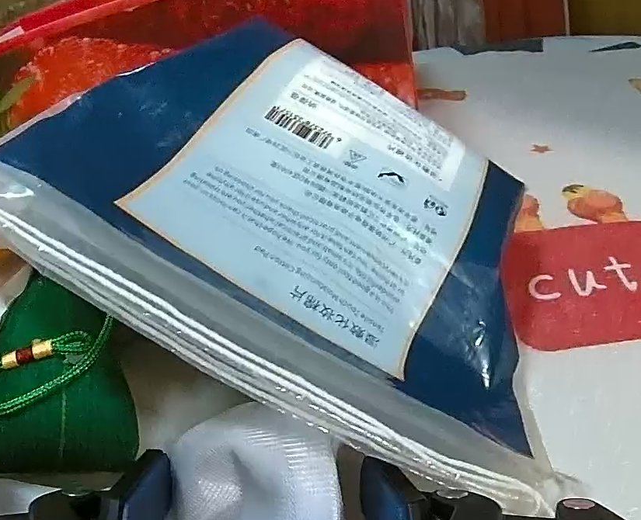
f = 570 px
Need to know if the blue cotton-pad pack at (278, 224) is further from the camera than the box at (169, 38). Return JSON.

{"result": false}

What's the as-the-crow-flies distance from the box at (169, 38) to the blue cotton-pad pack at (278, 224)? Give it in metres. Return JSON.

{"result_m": 0.150}

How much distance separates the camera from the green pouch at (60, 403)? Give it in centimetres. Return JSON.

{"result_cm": 15.8}

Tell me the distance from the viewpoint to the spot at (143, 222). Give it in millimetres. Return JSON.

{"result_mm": 146}

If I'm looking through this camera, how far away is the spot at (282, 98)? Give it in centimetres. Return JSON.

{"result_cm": 19.7}

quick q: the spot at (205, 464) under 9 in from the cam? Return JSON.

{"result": true}

